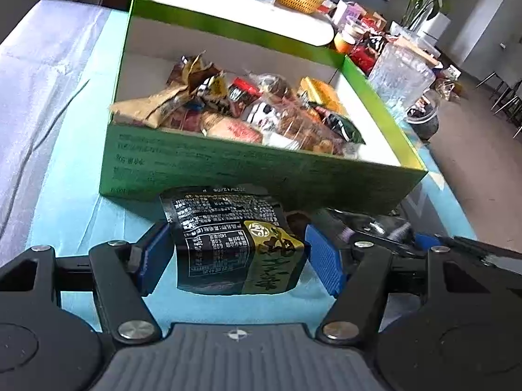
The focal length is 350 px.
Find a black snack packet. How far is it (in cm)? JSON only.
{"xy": [233, 245], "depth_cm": 13.2}
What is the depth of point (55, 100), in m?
0.282
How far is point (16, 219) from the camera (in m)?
0.192
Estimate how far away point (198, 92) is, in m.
0.307
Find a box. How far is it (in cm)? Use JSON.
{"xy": [238, 161], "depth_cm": 23.7}
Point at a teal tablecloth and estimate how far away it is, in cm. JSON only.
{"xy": [84, 235], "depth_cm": 20.7}
